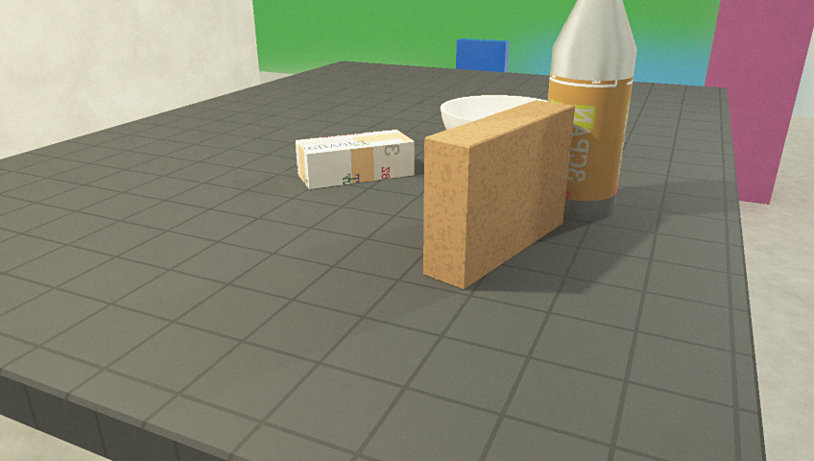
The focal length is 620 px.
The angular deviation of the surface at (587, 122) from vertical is 0°.
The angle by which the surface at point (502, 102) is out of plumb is 11°.
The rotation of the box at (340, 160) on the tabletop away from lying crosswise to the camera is 22°.
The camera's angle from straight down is 66°.
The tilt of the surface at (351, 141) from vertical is 90°.
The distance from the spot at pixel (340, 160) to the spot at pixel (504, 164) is 184 mm.
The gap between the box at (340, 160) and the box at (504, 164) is 116 mm.
